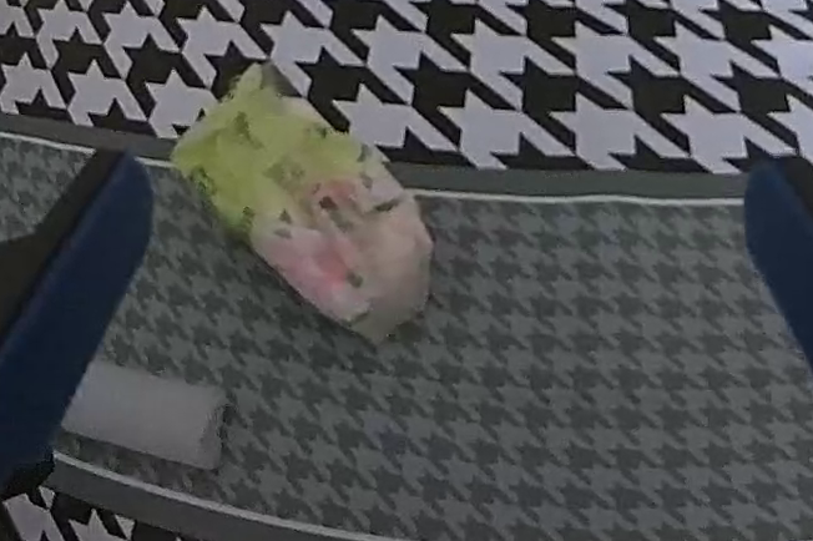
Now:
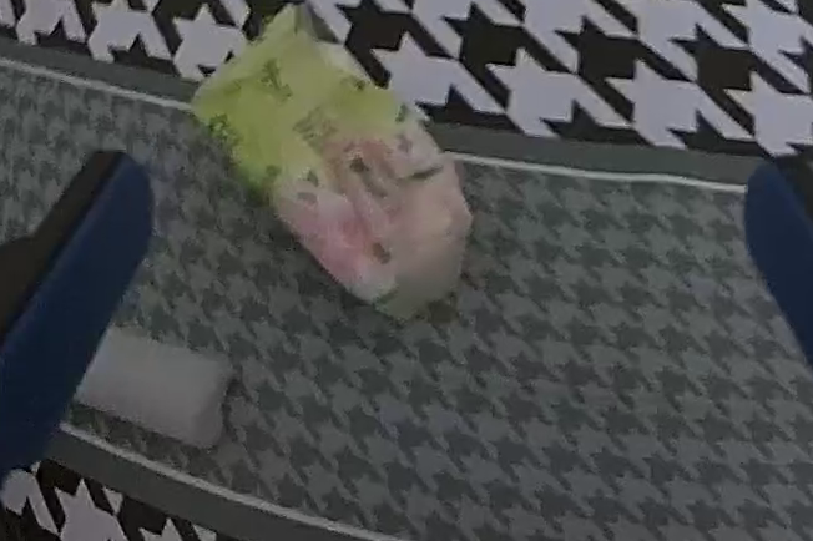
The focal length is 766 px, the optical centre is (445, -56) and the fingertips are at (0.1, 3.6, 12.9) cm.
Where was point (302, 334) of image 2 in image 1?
[286, 361]
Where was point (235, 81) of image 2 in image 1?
[209, 134]
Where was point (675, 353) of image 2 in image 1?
[630, 353]
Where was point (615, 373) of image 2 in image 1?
[575, 374]
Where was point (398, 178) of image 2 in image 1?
[363, 212]
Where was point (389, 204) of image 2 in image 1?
[357, 235]
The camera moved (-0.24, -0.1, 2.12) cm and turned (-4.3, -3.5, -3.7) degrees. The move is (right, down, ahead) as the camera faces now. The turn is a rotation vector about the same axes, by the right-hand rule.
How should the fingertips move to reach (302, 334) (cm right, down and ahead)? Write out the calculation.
Match in image 1: (286, 361)
Lens distortion: too large to triangulate
Estimated depth ≈ 16.7 cm
Right of the camera ≈ -3.5 cm
Down from the camera ≈ 9.5 cm
From the fingertips = (right, down, depth) - fingertips = (-3.5, 9.5, 16.7) - (0.1, 3.6, 12.9) = (-3.6, 5.9, 3.8) cm
Is that point where the fingertips would close? no
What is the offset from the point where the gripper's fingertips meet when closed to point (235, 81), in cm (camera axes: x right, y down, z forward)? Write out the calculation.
Match in image 1: (209, 134)
Lens distortion: too large to triangulate
Estimated depth ≈ 18.3 cm
Right of the camera ≈ -5.2 cm
Down from the camera ≈ 3.4 cm
From the fingertips = (right, down, depth) - fingertips = (-5.2, 3.4, 18.3) - (0.1, 3.6, 12.9) = (-5.3, -0.2, 5.4) cm
Is that point where the fingertips would close? no
